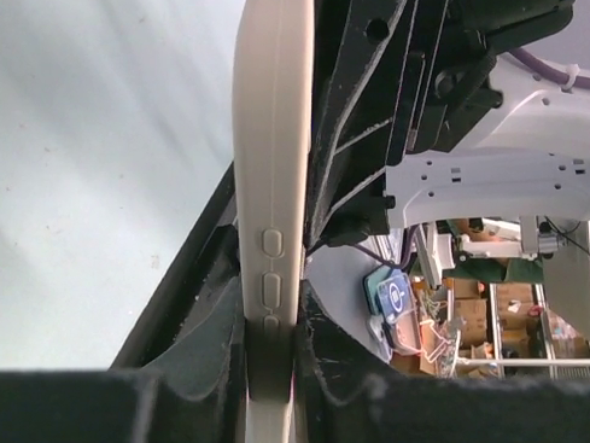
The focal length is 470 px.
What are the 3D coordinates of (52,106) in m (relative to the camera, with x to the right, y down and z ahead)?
(-0.159, -0.075, 0.303)

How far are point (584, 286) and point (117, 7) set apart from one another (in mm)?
997

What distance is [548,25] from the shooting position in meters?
0.259

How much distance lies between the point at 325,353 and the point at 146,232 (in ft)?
1.018

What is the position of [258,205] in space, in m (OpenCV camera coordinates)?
(-0.007, -0.003, 0.090)

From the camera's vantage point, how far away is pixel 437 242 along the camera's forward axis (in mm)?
1524

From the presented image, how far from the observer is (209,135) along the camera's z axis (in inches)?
18.50

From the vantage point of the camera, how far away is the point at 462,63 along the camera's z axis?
28.2 centimetres

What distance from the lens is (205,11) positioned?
1.618 feet

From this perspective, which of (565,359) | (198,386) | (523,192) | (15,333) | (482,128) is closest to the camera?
(198,386)

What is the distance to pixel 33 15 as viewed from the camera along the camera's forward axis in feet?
0.974

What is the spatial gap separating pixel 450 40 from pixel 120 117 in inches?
9.44

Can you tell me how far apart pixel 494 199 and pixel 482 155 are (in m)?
0.045

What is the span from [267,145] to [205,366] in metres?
0.040

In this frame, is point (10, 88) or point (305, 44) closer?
point (305, 44)

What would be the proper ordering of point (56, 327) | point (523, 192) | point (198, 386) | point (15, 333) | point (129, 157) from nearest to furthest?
point (198, 386) → point (15, 333) → point (56, 327) → point (129, 157) → point (523, 192)

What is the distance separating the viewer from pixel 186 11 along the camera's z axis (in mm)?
460

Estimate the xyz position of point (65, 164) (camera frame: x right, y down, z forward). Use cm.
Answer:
(-15.2, -3.8, 30.7)

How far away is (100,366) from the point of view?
31.3 cm

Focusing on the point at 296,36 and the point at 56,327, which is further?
the point at 56,327

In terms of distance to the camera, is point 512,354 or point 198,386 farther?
point 512,354

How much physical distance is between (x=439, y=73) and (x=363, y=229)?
0.682ft

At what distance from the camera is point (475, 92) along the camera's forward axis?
0.998 ft
